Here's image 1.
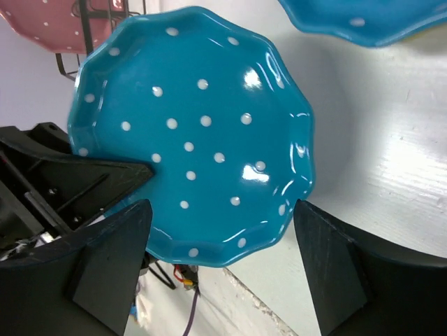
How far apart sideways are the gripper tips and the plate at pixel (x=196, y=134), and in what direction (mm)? 19 mm left.
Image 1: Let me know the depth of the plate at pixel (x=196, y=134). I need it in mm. Around 210 mm.
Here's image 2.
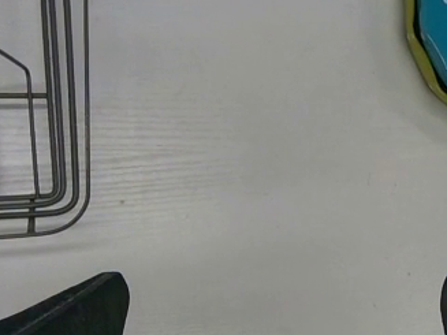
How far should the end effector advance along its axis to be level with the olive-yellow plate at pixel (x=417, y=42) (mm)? Around 293 mm.
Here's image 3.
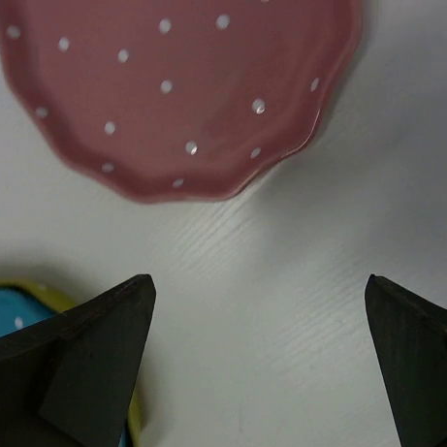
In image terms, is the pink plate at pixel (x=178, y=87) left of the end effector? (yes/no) Yes.
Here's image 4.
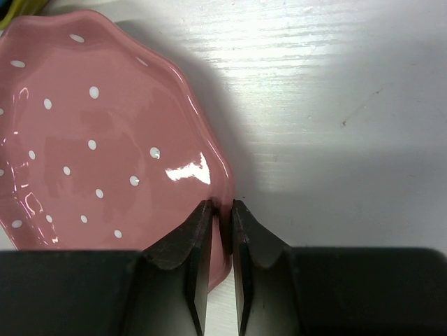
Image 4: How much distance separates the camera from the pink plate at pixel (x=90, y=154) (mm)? Around 167 mm.
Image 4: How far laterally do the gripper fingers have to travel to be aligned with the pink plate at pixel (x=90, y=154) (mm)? 80 mm left.
